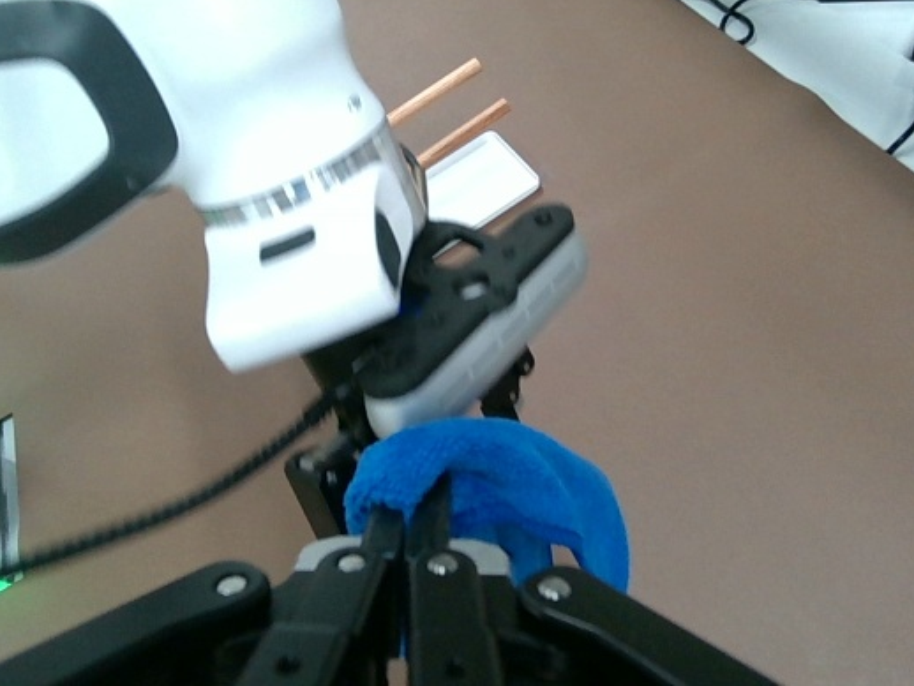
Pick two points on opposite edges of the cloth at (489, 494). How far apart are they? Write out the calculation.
Real span ≈ 6.5 cm
Edge pixels: (362, 455), (626, 536)
Span in the image = √((626 - 362)² + (536 - 455)²) = 276 px
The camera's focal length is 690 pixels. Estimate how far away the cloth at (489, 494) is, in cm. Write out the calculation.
Depth = focal length · real span / span in the image = 690 · 6.5 / 276 = 16.2 cm
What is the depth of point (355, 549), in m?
0.12
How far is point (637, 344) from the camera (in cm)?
61.0
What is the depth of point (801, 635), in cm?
46.6
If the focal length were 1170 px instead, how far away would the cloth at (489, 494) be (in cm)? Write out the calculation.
Depth = focal length · real span / span in the image = 1170 · 6.5 / 276 = 27.6 cm
